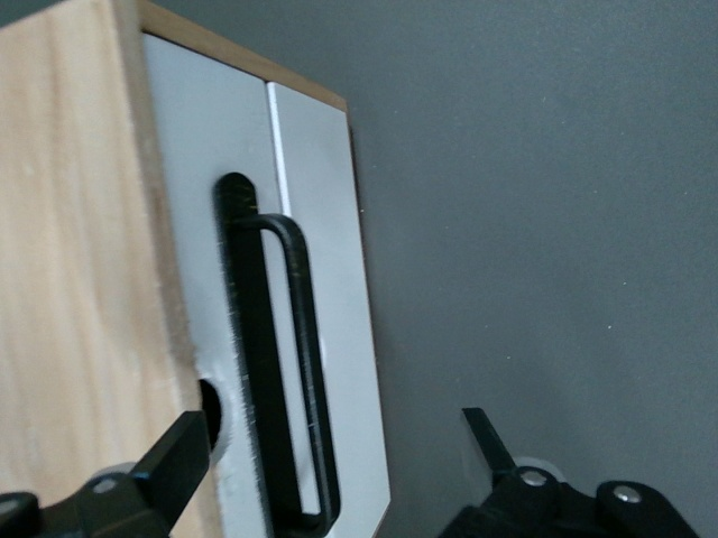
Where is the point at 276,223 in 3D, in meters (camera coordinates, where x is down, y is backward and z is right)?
(-0.023, -0.202, -0.040)

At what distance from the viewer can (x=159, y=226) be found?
16.6 cm

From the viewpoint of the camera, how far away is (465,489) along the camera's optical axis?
36.3 centimetres

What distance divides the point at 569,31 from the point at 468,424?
273 mm

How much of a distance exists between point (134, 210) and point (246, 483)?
0.447 ft

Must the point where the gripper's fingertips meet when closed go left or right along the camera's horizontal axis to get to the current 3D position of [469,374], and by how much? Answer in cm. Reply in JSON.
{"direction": "right", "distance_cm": 9.6}

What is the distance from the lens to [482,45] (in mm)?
304

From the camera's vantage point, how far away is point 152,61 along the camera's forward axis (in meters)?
0.166

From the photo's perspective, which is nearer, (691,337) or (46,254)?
(46,254)

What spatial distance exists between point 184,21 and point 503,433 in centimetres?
34.1

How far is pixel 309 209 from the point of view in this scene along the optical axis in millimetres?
272

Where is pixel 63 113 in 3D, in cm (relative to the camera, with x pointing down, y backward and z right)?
(-6.2, -16.8, -11.7)

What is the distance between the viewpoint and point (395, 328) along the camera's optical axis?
1.187 ft

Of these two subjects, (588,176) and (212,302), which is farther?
(588,176)

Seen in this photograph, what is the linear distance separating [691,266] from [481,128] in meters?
0.166

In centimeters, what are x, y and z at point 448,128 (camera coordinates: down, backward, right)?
(-10.8, -32.2, 6.4)

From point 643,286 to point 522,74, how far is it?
167 millimetres

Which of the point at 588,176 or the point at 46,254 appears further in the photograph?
the point at 588,176

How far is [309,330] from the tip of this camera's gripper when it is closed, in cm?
5.8

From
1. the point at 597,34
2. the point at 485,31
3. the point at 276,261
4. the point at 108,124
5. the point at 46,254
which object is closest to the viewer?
the point at 108,124

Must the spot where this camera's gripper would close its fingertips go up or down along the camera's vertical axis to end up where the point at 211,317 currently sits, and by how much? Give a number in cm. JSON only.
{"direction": "up", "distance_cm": 4.3}

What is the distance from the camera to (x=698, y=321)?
0.285 m

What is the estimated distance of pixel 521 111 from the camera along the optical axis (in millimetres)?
302

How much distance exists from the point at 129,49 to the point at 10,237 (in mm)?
103

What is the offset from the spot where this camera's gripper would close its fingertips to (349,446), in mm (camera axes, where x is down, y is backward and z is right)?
(58, -137, 1)

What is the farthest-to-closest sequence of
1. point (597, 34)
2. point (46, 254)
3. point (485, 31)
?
point (485, 31), point (597, 34), point (46, 254)

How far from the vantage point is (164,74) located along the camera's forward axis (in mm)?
171
